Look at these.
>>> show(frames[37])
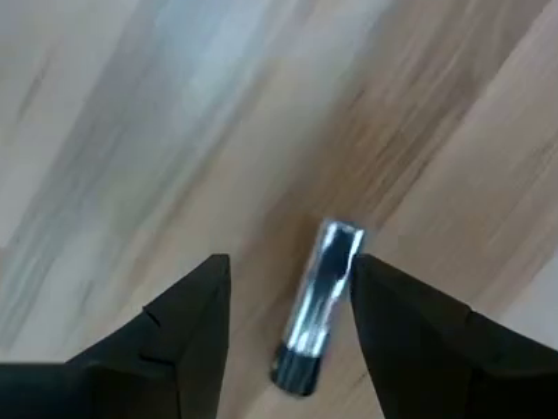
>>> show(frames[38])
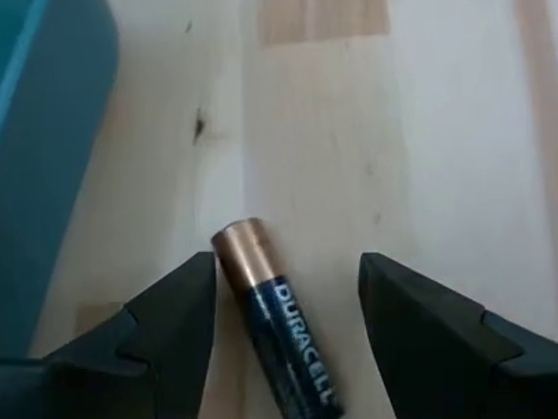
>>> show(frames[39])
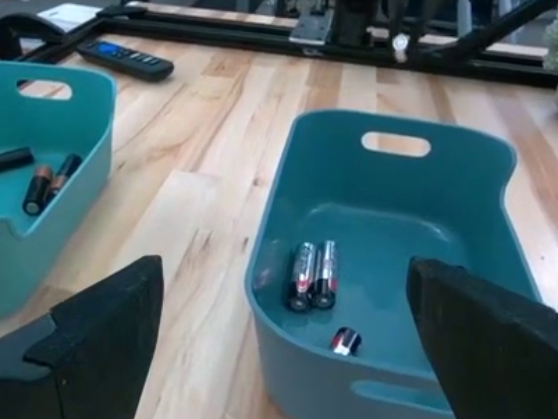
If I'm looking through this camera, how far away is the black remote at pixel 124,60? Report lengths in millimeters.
534
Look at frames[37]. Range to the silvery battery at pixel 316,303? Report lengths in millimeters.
124
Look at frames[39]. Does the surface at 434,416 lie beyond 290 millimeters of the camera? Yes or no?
No.
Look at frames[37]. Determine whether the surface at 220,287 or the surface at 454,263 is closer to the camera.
surface at 220,287
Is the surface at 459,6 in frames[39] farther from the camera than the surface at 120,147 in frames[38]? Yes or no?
Yes.
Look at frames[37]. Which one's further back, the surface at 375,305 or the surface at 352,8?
surface at 352,8
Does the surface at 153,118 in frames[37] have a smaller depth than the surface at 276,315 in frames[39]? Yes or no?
Yes.
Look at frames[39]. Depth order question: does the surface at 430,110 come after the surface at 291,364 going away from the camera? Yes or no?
Yes.
